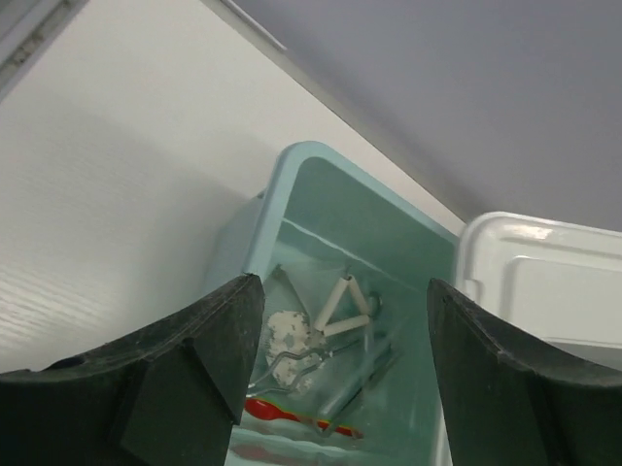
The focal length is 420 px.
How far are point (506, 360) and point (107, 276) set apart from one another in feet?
1.079

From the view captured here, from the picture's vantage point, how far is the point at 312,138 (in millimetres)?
490

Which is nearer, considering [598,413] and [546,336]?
[598,413]

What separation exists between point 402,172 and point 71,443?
55.0cm

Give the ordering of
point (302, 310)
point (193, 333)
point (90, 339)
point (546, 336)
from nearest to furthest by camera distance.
point (193, 333)
point (546, 336)
point (90, 339)
point (302, 310)

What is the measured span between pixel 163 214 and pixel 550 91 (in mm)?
420

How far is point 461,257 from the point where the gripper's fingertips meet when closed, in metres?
0.164

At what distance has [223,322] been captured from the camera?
4.36 inches

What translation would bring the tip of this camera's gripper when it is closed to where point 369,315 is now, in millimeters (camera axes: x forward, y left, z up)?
(329, -56, -76)

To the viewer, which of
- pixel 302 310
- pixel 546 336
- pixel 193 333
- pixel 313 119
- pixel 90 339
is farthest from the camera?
pixel 313 119

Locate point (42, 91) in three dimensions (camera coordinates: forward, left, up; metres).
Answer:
(0.341, 0.202, 0.107)

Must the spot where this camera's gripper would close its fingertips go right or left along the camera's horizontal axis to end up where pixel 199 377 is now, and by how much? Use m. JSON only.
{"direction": "left", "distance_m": 0.036}

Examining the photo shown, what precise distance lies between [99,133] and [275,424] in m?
0.291

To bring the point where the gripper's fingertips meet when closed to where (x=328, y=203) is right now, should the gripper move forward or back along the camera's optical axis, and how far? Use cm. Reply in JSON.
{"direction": "forward", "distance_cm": 19.9}

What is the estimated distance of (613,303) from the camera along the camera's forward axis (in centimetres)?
30.5

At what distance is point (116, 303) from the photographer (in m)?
0.339

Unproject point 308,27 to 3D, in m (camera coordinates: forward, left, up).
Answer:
(0.472, 0.002, 0.228)

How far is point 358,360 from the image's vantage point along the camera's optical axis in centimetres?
45.9

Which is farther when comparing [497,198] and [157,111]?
[497,198]

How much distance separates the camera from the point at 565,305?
0.298 metres

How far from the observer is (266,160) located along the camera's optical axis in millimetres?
447

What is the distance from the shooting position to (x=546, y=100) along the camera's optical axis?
451mm

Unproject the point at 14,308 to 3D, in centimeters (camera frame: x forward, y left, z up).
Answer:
(30.3, 19.8, -5.1)

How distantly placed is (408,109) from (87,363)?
51.8 cm

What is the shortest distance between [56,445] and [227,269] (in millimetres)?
280

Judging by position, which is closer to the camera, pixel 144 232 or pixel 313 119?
pixel 144 232

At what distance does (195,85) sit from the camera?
417mm
